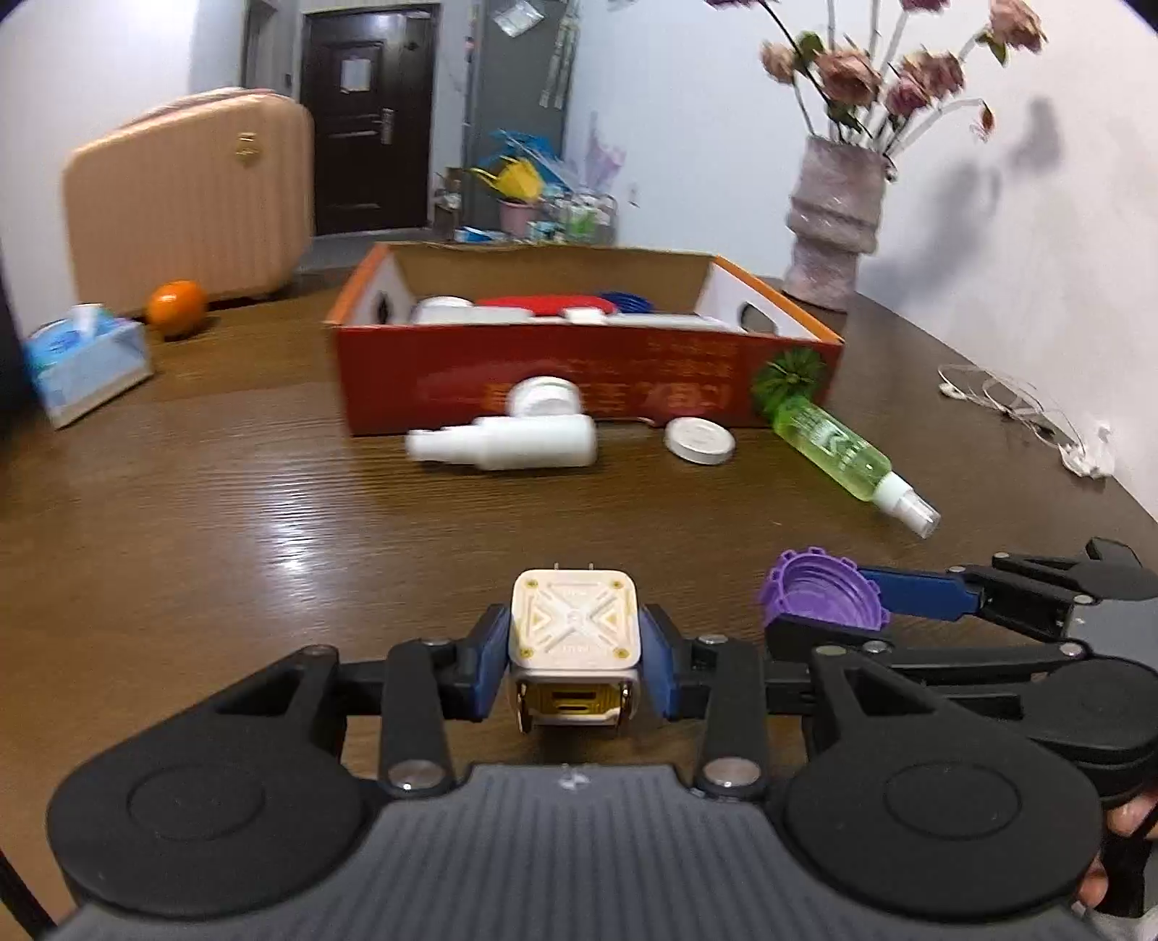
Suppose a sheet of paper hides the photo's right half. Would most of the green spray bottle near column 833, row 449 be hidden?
Yes.

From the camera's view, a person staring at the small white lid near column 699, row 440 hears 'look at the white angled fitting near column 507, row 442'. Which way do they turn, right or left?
Left.

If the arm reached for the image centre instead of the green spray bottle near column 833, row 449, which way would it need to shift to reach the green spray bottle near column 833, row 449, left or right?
Right.

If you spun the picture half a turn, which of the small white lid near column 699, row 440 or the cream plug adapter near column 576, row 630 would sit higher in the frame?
The cream plug adapter.

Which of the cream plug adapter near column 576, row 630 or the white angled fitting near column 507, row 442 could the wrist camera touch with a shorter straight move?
The cream plug adapter.

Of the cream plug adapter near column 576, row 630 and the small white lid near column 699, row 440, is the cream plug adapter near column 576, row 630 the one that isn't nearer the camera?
No.

